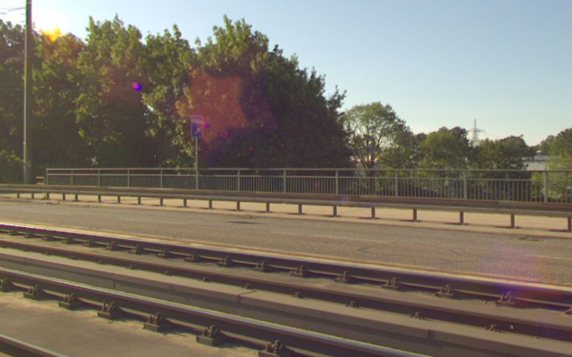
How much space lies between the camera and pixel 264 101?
30.3 m

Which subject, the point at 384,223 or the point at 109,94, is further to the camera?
the point at 109,94

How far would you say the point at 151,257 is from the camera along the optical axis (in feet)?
34.7

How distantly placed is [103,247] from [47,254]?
1.83m

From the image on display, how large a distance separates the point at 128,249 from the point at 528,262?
646 cm

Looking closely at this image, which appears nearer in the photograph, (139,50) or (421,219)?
(421,219)

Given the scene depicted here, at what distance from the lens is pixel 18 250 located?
1067 cm

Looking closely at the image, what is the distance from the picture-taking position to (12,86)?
42.2m

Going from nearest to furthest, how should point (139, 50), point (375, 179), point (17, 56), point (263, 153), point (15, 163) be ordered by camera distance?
point (375, 179), point (263, 153), point (139, 50), point (15, 163), point (17, 56)

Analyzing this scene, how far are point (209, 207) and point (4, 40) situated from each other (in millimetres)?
28721

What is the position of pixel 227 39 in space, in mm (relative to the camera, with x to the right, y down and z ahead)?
(-2843, -6618, 32291)

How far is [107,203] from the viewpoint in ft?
91.9

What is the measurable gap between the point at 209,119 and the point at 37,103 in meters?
14.1

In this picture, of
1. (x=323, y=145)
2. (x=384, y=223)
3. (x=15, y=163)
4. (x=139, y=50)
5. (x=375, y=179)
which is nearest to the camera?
(x=384, y=223)

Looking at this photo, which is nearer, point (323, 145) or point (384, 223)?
point (384, 223)

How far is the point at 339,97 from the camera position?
55.5 metres

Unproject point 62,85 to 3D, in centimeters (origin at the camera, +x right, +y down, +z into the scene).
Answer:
(-1315, -533, 3883)

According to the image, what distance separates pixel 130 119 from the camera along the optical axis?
40.4 m

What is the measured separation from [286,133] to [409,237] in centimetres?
1793

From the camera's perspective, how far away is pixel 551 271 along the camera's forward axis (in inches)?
374

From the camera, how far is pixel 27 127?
38479mm

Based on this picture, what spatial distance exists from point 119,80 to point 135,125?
8.26 feet

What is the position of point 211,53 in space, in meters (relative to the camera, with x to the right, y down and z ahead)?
(-3.63, -5.98, 32.41)
